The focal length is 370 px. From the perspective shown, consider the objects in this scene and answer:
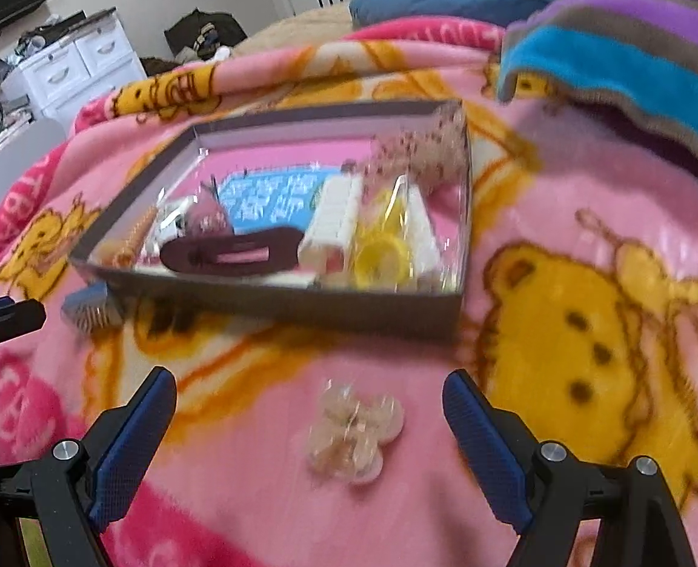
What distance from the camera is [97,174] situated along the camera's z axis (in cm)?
44.2

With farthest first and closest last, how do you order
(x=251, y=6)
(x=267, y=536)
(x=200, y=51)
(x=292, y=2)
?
(x=292, y=2), (x=251, y=6), (x=200, y=51), (x=267, y=536)

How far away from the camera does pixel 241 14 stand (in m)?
2.283

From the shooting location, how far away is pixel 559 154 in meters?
0.270

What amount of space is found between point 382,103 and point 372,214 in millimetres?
171

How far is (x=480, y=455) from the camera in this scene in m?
0.087

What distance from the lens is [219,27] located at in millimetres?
1757

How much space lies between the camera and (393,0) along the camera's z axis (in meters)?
0.528

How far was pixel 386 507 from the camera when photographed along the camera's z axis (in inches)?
5.34

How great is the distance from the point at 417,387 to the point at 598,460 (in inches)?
3.86

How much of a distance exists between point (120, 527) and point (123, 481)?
5.08 inches

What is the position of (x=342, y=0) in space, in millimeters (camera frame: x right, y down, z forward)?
(16, -2424, 2518)

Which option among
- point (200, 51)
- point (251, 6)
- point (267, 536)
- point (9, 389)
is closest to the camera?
point (267, 536)

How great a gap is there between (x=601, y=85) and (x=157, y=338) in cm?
37.1

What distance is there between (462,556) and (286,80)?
549 mm

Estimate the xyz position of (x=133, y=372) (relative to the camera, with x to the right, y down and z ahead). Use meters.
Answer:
(-0.138, 0.059, 0.206)

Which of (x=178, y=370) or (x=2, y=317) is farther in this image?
(x=178, y=370)

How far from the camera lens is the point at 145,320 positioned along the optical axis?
0.777 ft

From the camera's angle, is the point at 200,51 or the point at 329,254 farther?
the point at 200,51

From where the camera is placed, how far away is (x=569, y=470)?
67 millimetres

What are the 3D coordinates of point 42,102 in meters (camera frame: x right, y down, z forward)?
(-1.113, -0.676, 0.899)

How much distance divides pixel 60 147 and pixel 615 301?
27.07 inches

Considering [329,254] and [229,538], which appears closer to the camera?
[229,538]
